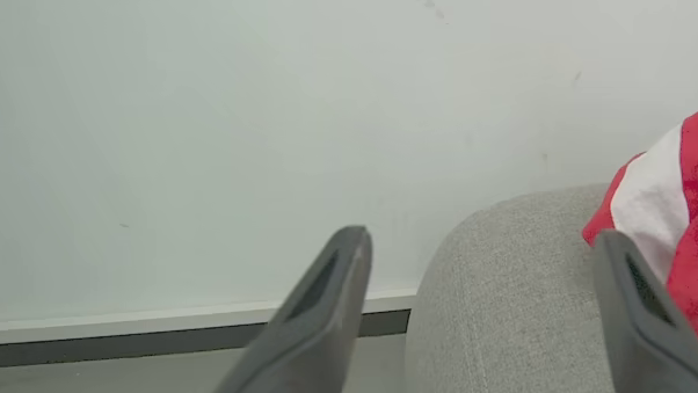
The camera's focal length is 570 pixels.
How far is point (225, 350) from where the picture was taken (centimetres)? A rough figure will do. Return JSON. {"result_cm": 80}
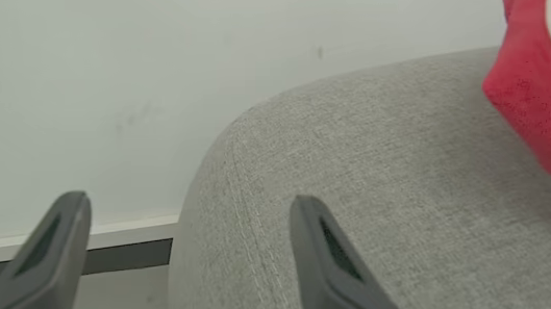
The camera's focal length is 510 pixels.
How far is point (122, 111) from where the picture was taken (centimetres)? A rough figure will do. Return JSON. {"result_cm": 51}
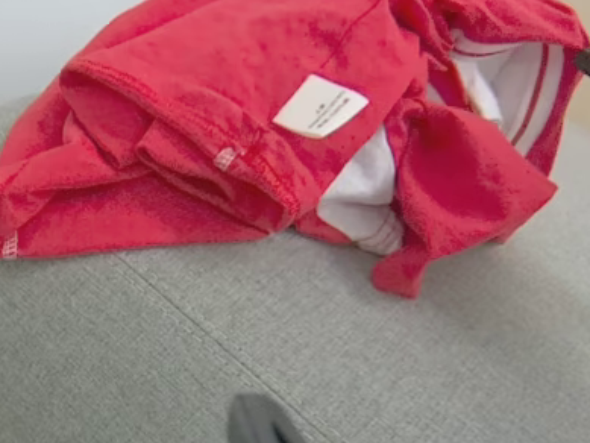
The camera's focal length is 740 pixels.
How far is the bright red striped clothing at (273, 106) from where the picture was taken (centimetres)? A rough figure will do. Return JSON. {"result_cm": 35}
